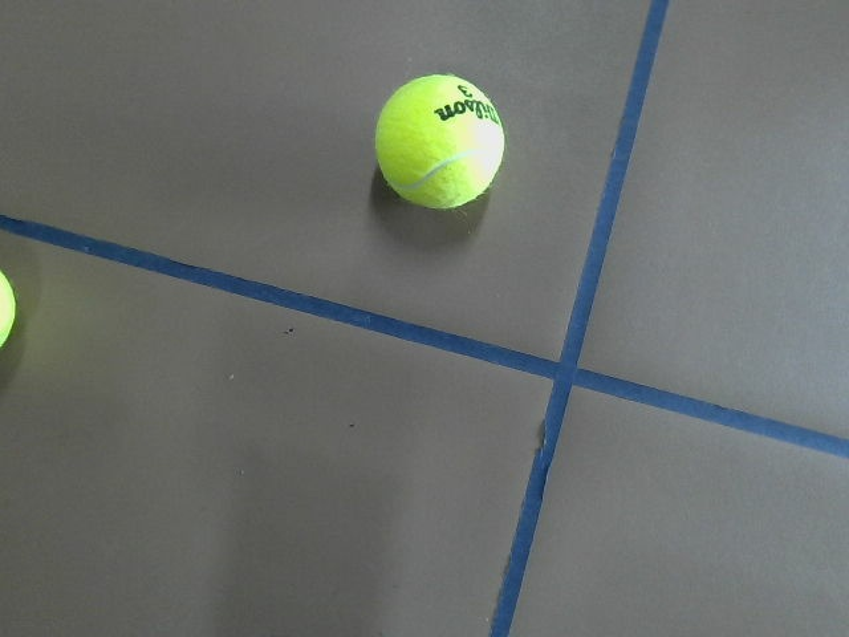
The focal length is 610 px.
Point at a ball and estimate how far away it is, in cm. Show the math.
Pixel: (441, 133)
Edges: (439, 74), (439, 209)
Apparent size = 209 - 74 = 135 px
Real size ~ 6.6 cm
Distance from the camera = focal length * real size / apparent size = 610 * 6.6 / 135 = 29.8 cm
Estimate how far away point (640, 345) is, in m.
0.350
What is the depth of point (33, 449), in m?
0.353
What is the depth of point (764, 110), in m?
0.360
